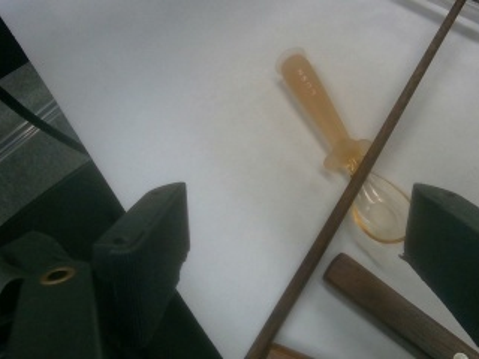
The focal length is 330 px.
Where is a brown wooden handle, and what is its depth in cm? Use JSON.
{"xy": [348, 277], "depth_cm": 14.6}
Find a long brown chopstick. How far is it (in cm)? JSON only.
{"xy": [295, 289], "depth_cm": 15.7}
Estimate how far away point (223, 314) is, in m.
0.160
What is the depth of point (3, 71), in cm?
118.6
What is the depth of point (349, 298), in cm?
14.4
